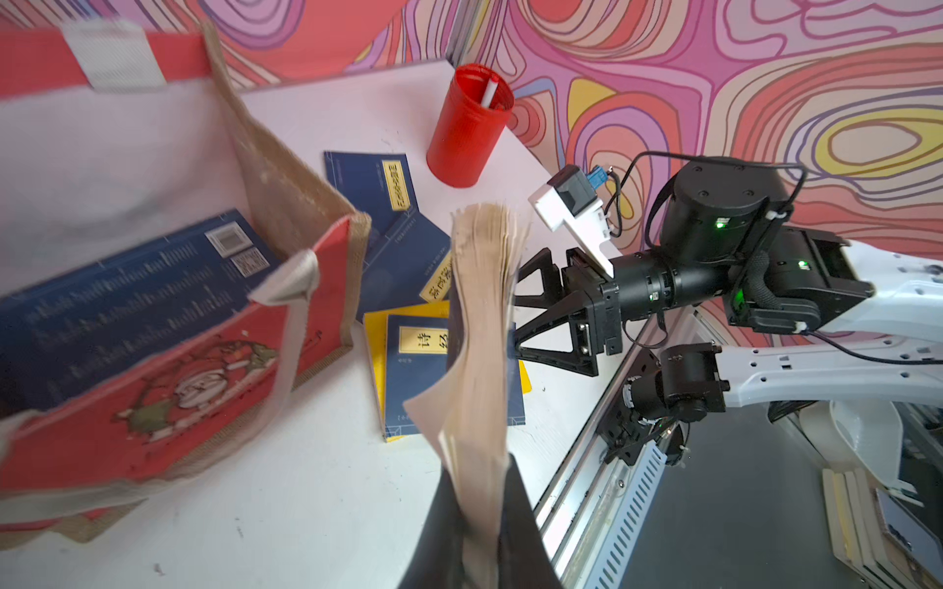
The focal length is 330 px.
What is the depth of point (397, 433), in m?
0.369
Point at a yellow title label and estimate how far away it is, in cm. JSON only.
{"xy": [398, 191], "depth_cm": 54.0}
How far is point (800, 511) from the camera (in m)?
0.576
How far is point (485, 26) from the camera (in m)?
0.749
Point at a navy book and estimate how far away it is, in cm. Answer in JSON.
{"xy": [116, 311], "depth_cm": 27.1}
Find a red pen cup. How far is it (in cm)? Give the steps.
Location: (469, 125)
Opposite edges: (439, 116), (499, 137)
Apparent size = √((499 − 439)² + (137 − 116)²) = 64 px
Physical size ≈ 10.1 cm
Distance = focal length × physical size / apparent size = 330 × 10.1 / 64 = 52.1 cm
